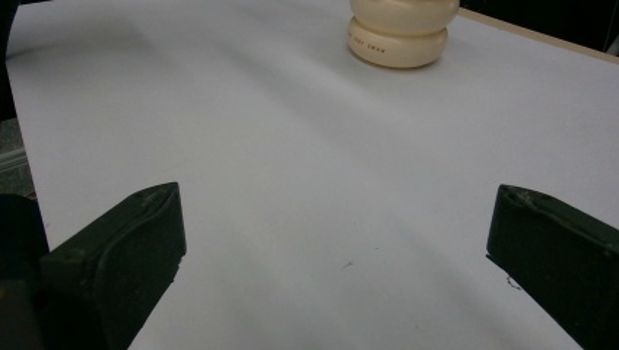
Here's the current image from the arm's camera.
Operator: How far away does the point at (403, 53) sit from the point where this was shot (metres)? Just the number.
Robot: 0.30
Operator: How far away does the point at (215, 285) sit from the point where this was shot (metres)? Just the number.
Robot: 0.15
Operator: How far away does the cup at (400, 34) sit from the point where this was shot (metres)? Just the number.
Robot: 0.29
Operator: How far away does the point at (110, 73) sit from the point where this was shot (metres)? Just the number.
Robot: 0.30
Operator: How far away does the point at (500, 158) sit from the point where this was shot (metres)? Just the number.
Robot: 0.22
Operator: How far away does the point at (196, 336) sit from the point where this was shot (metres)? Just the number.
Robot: 0.14
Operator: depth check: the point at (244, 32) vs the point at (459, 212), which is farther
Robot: point at (244, 32)
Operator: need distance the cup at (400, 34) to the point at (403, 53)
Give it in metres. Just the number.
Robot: 0.02
